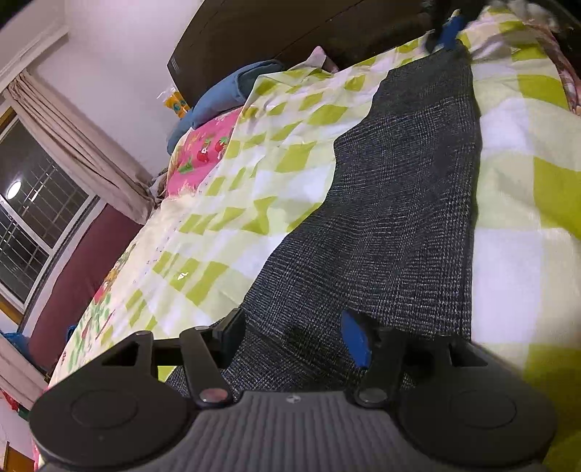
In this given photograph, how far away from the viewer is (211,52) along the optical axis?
91.5 centimetres

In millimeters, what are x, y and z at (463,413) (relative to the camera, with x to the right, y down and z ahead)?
(41, 38, 46)

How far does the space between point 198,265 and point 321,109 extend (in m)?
0.341

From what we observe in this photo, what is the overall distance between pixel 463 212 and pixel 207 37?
1242 mm

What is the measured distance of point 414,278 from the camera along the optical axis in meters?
0.132

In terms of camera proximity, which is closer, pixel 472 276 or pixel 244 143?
pixel 472 276

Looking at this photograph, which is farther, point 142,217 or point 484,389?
point 142,217

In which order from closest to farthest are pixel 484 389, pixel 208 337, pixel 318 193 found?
1. pixel 484 389
2. pixel 208 337
3. pixel 318 193

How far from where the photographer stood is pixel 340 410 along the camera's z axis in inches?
2.18

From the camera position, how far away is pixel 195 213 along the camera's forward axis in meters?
0.622

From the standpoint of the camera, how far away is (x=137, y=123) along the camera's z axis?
6.271 ft

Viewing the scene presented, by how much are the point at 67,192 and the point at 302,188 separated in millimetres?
2526

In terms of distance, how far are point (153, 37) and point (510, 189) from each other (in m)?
1.903

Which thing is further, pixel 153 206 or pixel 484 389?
pixel 153 206

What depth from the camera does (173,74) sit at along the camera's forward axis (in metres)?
1.195

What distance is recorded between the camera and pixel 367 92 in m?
0.396

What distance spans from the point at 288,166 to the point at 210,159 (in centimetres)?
47.1

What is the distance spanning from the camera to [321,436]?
0.046m

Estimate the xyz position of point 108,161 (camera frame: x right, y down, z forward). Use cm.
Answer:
(-148.2, -73.0, 176.1)

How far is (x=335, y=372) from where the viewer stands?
0.132m

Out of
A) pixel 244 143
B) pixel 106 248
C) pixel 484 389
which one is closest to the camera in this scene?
pixel 484 389

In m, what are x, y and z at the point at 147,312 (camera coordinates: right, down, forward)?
(-0.239, 0.101, 0.401)

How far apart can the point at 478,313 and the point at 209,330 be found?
11.6 cm
